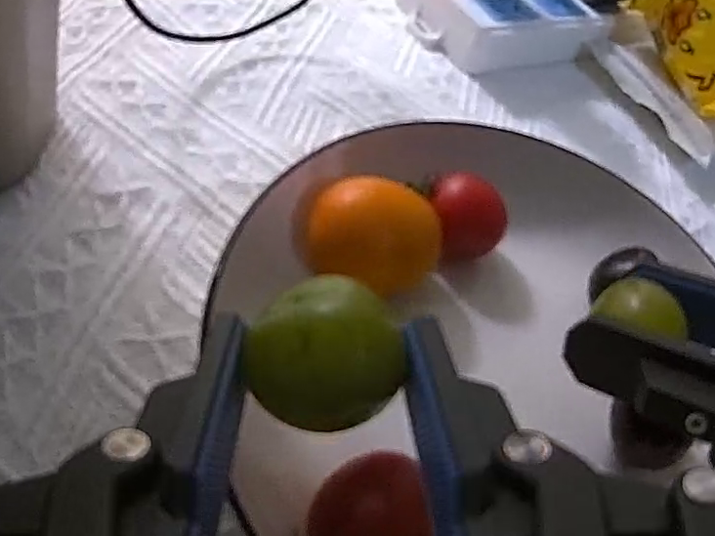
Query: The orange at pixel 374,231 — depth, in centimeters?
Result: 15.6 cm.
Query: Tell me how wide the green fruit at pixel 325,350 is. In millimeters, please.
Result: 30 mm.
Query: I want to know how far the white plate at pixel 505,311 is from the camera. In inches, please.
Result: 7.0 in.
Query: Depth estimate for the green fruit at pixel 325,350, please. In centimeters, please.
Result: 10.6 cm.
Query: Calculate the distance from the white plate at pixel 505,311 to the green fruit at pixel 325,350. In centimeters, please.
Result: 9.3 cm.
